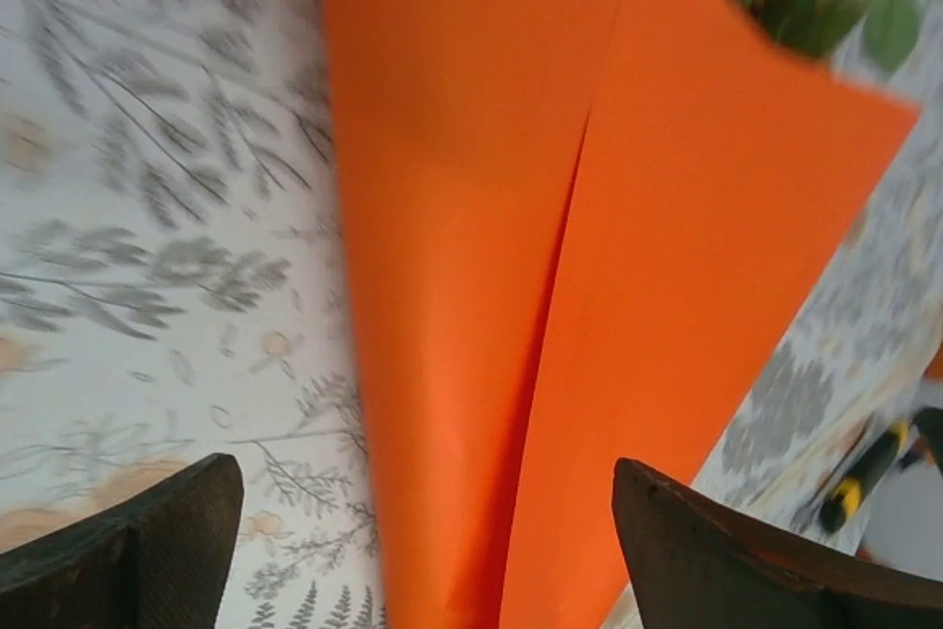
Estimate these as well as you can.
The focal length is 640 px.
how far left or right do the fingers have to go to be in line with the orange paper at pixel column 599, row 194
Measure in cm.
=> 6.5 right
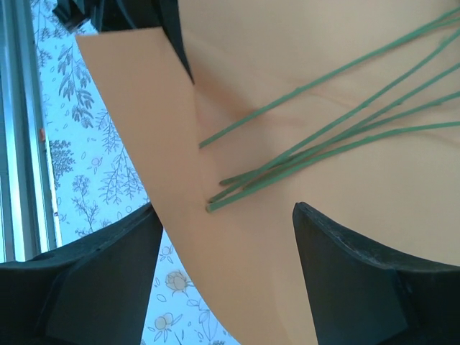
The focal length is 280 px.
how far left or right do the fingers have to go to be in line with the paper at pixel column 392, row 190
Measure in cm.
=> 16.9 right
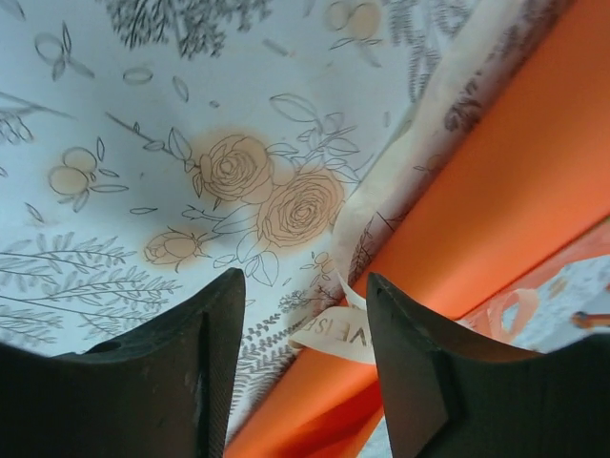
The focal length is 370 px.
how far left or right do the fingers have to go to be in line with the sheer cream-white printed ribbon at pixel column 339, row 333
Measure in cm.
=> 1.8 right
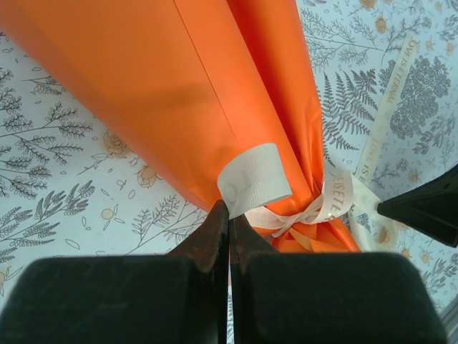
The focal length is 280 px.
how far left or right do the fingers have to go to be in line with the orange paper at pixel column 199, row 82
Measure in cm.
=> 1.9 left
